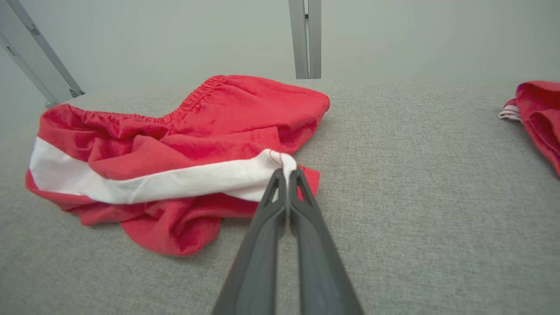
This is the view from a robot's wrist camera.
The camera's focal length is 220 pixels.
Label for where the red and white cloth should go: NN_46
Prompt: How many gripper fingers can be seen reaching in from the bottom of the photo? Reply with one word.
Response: Two

Prompt: is pixel column 488, row 294 closer than 24 cm to the camera
Return a boolean.
Response: true

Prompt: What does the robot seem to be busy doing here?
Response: It seems to be handling a piece of red and white fabric, perhaps to fold or move it.

Prompt: Is the distance from the camera to pixel column 474, row 43 smaller than the distance from the camera to the garment at column 174, row 145? Return a boolean.
Response: false

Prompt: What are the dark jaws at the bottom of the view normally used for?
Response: Gripping and picking things up

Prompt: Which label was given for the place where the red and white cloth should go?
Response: The red and white cloth should go to NN_46.

Prompt: i need the depth for pixel column 82, row 15
(in cm)
Response: Estimated at 67.6 cm.

Prompt: Estimate depth: pixel column 330, row 97. (in cm)
Response: Roughly 27.6 cm from the viewpoint.

